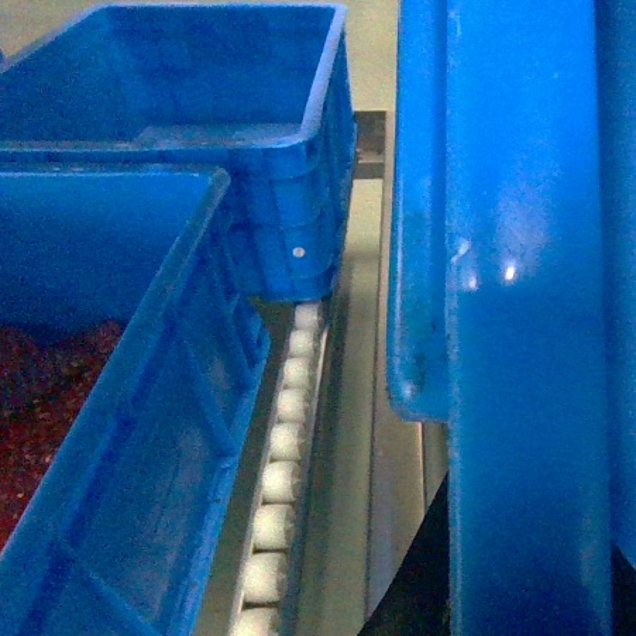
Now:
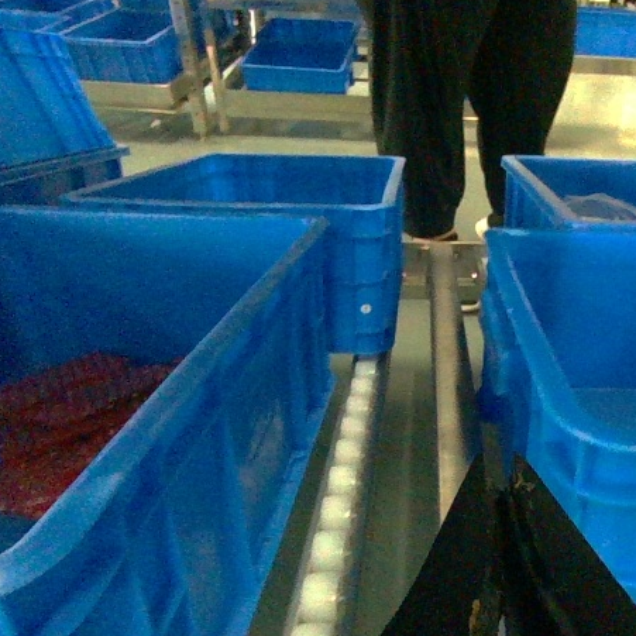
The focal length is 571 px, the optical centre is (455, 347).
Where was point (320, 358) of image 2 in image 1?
[242, 338]
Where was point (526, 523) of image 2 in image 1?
on the gripper
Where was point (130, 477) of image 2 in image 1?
on the gripper
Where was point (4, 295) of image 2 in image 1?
out of view
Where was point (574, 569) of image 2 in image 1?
on the gripper
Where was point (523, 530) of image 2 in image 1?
on the gripper
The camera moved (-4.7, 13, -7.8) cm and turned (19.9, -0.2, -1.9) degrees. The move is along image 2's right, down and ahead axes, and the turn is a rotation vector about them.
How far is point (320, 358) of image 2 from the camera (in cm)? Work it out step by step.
Same point in image 1: (242, 338)
Lens distortion: small
Corrected for the turn = (242, 338) rotated by (-19.9, 0.2, 1.9) degrees = (230, 536)
Shift in y = 536 - 358 = 178 px
Pixels from centre = 536 - 347 = 189 px
Depth = (focal length · move down - pixels from centre · move ahead) / shift = (571 · 13 - 189 · (-7.8)) / 178 = (7423 - (-1474.2)) / 178 = 8897.2 / 178 = 50.0 cm
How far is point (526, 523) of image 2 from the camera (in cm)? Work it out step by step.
Same point in image 1: it moves with the camera, so can't triangulate
Estimated depth ≈ 8.2 cm
